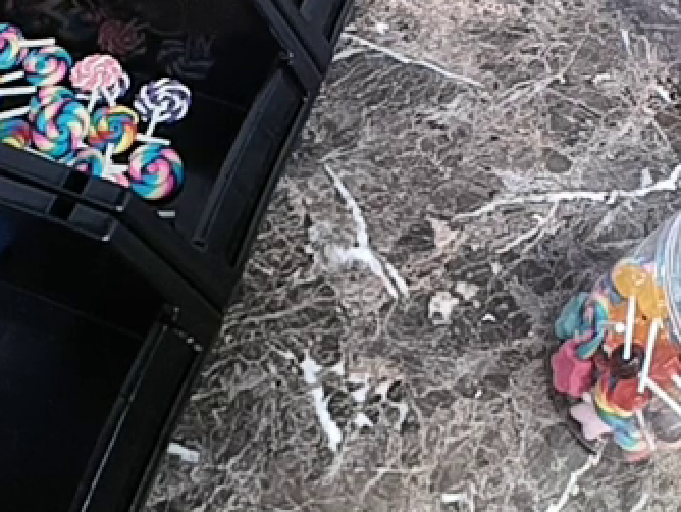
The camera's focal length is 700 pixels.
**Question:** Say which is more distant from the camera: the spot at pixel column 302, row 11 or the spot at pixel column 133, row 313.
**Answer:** The spot at pixel column 302, row 11

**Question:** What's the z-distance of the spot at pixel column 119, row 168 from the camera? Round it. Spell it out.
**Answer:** Twenty-nine centimetres

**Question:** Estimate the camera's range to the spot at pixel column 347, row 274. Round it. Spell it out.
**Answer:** Thirty centimetres

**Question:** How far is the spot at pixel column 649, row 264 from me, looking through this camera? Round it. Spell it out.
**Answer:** Twenty-six centimetres

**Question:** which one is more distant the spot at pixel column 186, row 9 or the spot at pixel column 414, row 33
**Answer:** The spot at pixel column 414, row 33

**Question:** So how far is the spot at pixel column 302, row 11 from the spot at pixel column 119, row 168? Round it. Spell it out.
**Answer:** Eleven centimetres

